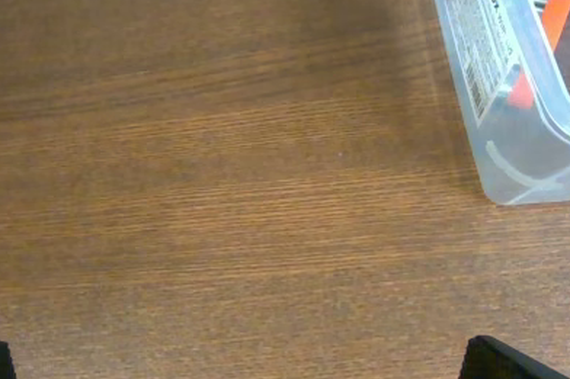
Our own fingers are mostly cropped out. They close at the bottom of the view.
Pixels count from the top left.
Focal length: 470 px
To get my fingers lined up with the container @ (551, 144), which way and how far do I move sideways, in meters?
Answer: right: 0.107
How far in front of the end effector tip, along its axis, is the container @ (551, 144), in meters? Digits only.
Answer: 0.082
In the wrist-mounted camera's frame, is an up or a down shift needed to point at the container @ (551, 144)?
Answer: up
